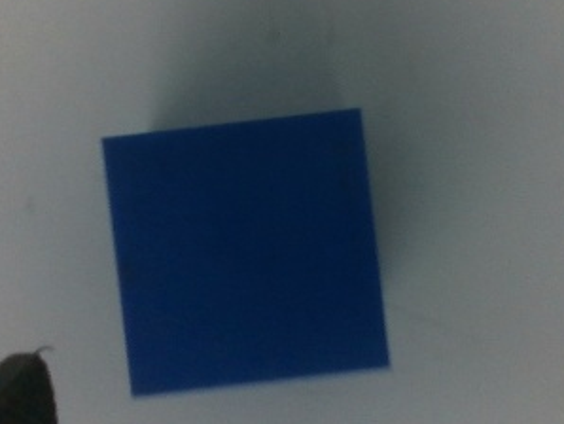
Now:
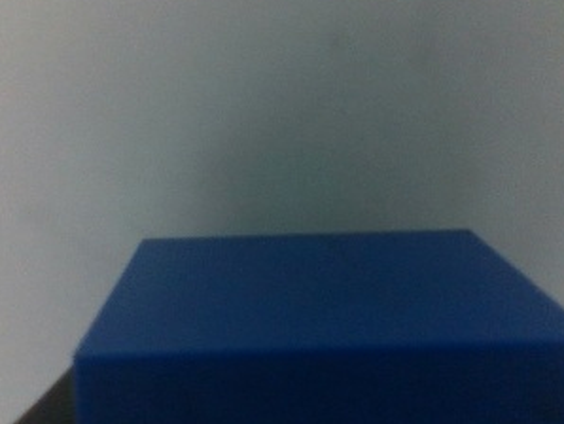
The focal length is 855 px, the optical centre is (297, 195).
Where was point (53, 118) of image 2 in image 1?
[125, 117]
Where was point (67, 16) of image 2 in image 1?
[125, 47]
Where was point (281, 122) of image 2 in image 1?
[276, 96]
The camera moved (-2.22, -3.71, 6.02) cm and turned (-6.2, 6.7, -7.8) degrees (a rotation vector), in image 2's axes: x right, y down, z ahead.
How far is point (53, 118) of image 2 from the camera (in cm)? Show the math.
In image 1: (125, 117)
Lens distortion: small
Corrected for the turn = (125, 117) rotated by (6.2, -6.7, 7.8) degrees = (34, -12)
Parallax in y = -12 - 118 = -130 px
Pixels from centre = -12 - 195 = -207 px
Depth = (focal length * move down - pixels from centre * move ahead) / parallax = (855 * (-3.71) - (-207) * 6.02) / (-130) = (-3172.05 - (-1246.14)) / (-130) = -1925.91 / (-130) = 14.8 cm
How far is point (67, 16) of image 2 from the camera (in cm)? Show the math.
In image 1: (125, 47)
Lens distortion: small
Corrected for the turn = (125, 47) rotated by (6.2, -6.7, 7.8) degrees = (42, -87)
Parallax in y = -87 - 16 = -103 px
Pixels from centre = -87 - 195 = -282 px
Depth = (focal length * move down - pixels from centre * move ahead) / parallax = (855 * (-3.71) - (-282) * 6.02) / (-103) = (-3172.05 - (-1697.64)) / (-103) = -1474.41 / (-103) = 14.3 cm
